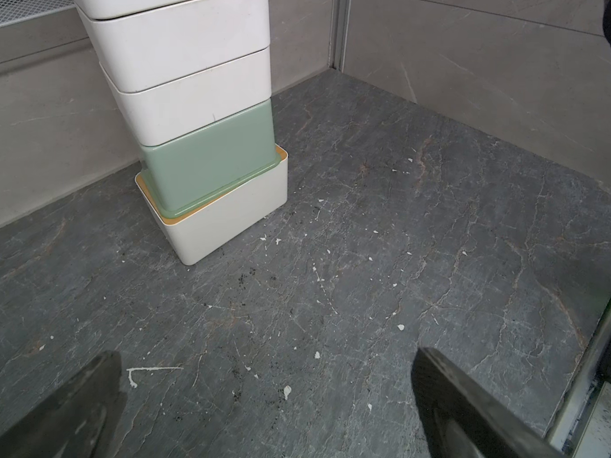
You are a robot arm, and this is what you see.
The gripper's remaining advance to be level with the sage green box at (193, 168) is twenty-nine centimetres.
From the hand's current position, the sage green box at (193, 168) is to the left.
